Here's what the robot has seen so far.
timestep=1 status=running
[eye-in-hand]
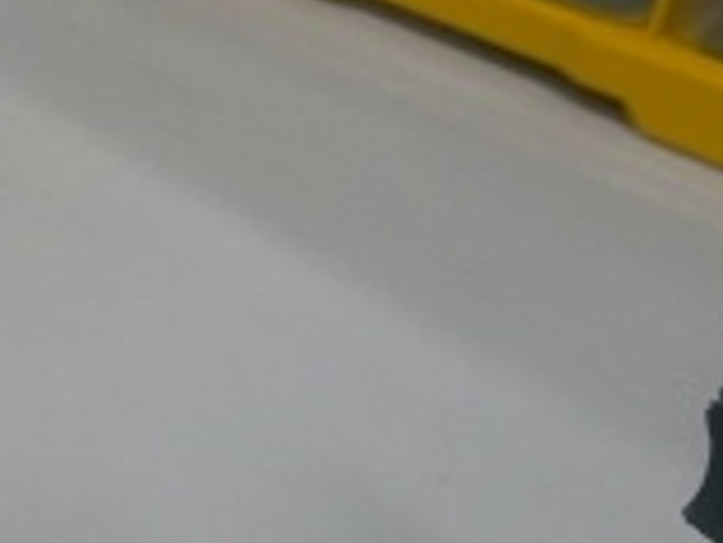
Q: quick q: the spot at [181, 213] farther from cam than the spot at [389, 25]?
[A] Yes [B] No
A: [B]
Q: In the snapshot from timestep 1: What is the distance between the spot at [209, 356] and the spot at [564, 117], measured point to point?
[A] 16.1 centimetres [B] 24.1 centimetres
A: [A]
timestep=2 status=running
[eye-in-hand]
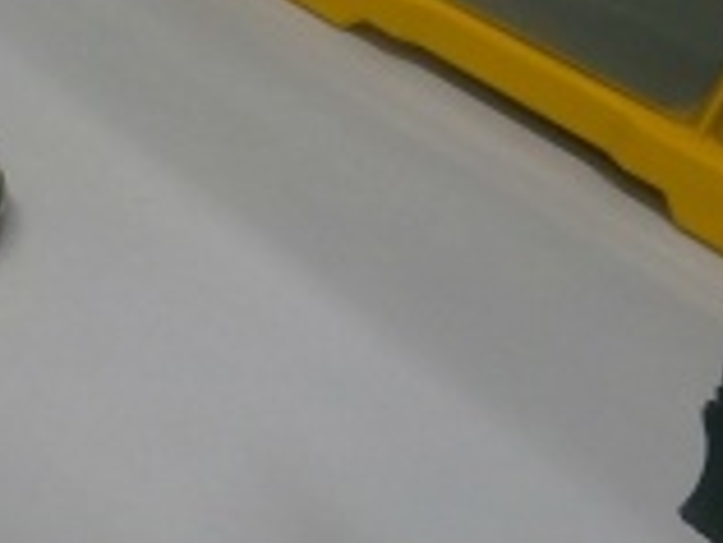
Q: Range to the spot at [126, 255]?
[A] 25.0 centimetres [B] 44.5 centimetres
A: [A]
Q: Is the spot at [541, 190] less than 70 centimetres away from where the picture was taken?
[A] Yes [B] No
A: [A]
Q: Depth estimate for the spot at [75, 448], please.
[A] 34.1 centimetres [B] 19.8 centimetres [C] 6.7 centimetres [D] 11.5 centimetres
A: [B]
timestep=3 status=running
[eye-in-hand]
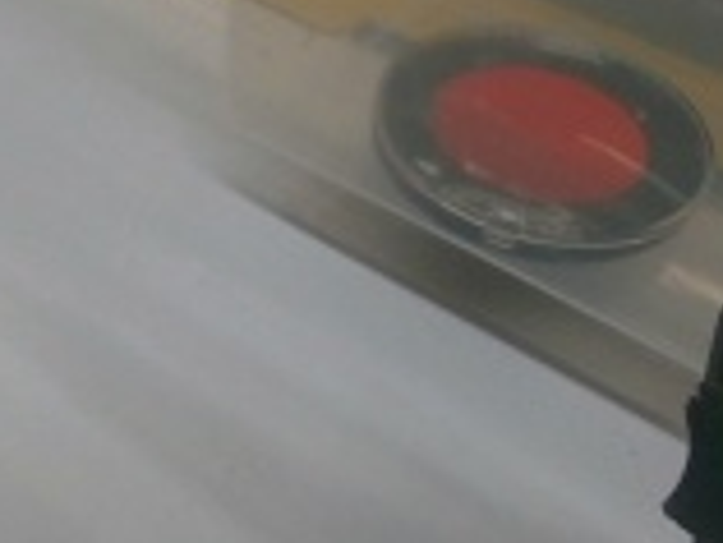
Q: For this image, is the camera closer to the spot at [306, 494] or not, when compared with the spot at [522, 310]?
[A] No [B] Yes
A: [B]
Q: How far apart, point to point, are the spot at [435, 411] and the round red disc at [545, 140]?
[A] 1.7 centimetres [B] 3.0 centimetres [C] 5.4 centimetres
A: [C]
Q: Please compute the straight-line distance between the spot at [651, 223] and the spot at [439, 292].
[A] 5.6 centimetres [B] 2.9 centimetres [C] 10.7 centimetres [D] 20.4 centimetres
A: [A]
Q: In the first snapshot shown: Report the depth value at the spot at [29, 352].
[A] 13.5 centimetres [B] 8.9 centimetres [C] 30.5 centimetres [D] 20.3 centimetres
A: [D]
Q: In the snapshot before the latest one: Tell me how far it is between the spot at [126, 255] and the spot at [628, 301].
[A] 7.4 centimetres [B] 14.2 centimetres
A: [B]
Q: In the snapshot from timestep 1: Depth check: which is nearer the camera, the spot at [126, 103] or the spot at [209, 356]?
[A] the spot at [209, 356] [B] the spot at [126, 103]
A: [A]
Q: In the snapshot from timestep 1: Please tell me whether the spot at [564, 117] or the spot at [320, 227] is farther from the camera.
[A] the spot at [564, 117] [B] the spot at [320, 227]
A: [A]
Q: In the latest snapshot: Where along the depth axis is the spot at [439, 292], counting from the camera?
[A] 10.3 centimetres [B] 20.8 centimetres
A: [B]
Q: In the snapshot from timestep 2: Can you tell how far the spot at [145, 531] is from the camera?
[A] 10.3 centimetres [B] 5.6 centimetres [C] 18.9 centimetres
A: [C]
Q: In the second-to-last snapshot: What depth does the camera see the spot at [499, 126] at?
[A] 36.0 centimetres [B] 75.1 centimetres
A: [A]
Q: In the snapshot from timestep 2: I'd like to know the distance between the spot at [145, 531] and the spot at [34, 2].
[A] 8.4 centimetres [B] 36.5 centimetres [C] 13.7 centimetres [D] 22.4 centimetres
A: [D]
